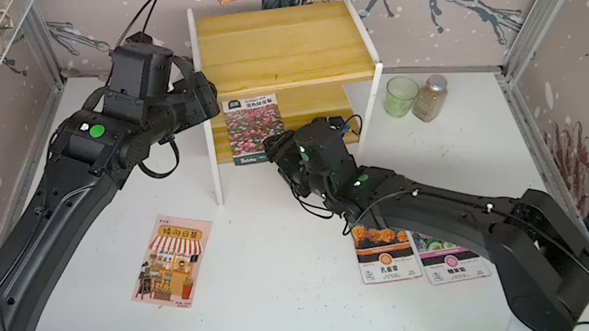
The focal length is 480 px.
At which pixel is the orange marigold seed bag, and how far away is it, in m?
(384, 254), 0.921 m
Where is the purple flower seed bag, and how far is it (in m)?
(449, 264), 0.901 m
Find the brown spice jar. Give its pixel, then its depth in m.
(430, 100), 1.073 m
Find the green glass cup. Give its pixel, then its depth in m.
(401, 91), 1.139 m
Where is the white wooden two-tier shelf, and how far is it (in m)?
(322, 59), 0.792 m
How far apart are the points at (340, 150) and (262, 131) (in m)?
0.244
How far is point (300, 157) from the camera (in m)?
0.723
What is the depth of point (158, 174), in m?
0.593
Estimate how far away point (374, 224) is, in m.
0.653
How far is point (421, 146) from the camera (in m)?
1.092
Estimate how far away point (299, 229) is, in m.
0.954
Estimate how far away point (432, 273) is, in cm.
89.3
